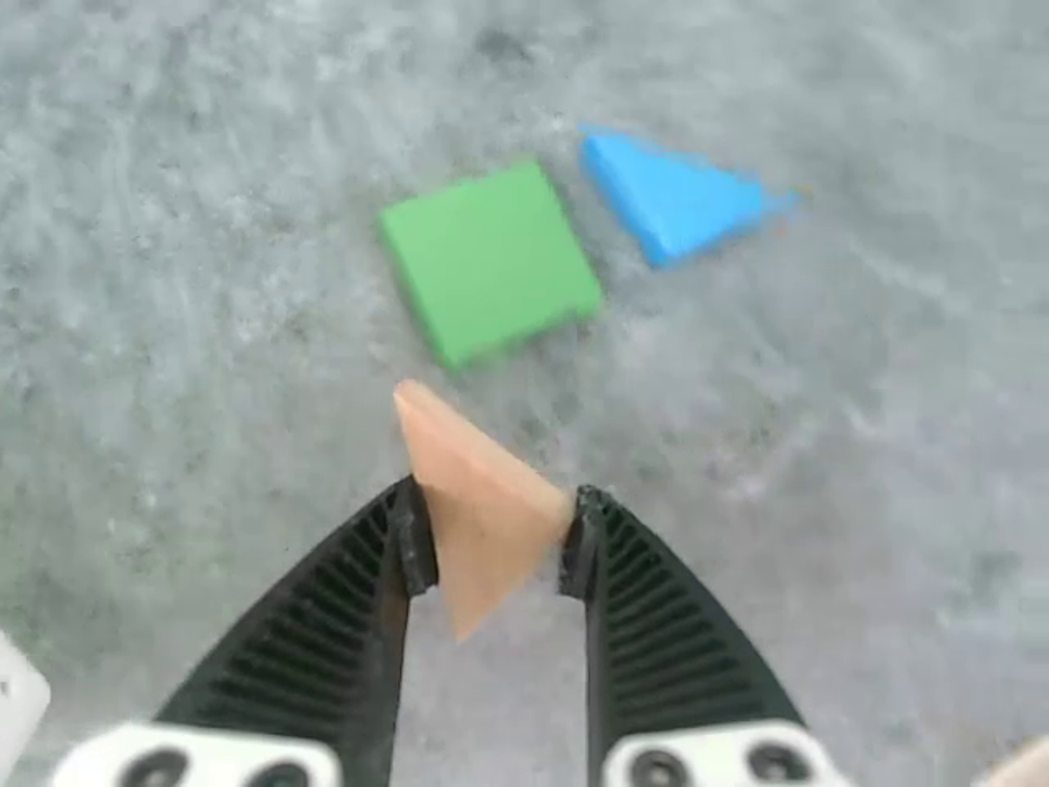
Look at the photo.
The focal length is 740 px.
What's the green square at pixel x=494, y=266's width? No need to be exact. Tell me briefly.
Maybe 5cm.
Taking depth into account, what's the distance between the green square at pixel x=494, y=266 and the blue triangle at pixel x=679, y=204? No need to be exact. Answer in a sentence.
I get 6cm.
